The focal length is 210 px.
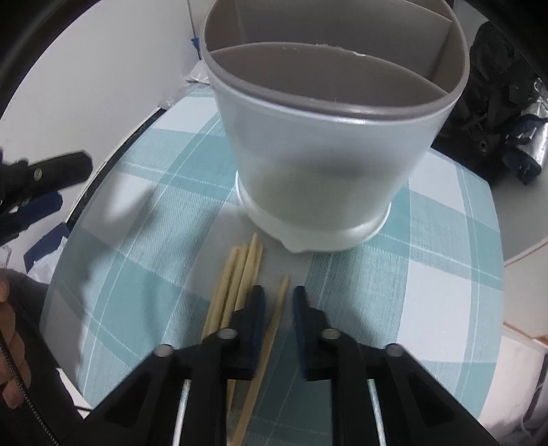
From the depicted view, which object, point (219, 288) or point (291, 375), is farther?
point (219, 288)

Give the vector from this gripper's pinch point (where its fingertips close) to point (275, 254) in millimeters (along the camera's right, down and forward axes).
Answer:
(-4, -25, 10)

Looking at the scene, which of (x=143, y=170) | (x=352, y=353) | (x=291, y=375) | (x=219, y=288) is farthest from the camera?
(x=143, y=170)

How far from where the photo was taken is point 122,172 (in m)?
0.170

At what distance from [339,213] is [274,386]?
104 mm

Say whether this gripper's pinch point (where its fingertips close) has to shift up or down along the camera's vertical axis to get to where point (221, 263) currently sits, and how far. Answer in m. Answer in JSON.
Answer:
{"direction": "up", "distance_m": 0.019}

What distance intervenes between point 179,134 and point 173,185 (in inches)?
2.94

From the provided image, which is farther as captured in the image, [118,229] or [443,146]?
[443,146]

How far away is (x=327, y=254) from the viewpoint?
13.9cm

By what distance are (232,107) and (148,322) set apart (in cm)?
13.7

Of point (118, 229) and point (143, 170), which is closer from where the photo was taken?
point (118, 229)

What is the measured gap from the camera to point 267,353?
0.361ft

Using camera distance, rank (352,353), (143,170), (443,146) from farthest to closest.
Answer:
(443,146), (143,170), (352,353)

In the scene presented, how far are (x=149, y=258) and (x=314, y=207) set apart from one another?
123 mm

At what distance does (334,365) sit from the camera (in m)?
0.066

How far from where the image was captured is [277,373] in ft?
0.349

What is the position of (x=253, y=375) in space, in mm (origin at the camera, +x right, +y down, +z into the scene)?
(-10, 52, 67)

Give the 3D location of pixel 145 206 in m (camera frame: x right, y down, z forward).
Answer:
(-0.116, -0.026, 0.154)

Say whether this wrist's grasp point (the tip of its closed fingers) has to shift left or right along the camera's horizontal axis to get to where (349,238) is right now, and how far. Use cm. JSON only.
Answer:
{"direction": "right", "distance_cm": 4.1}

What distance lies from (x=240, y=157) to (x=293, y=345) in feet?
0.349

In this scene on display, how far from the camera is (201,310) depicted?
12.2cm

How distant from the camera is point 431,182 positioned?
0.170 m

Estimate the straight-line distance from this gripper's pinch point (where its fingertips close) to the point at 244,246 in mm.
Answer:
41

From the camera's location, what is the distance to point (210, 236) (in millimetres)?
144

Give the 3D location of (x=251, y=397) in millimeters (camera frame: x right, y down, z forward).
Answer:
(-17, 94, 98)

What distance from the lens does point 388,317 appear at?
12.0cm

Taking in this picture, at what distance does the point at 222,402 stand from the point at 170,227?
13.1 centimetres
